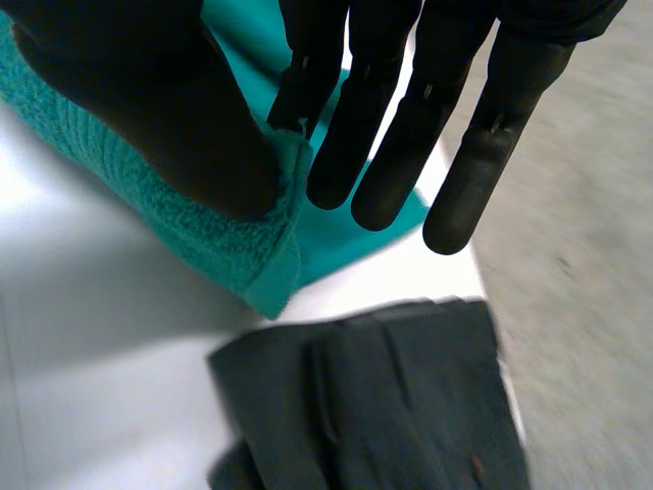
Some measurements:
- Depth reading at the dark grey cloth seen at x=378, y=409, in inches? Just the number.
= 9
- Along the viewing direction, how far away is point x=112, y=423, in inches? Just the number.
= 7
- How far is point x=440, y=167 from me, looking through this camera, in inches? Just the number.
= 22
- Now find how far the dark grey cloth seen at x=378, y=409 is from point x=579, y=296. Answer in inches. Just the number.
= 16
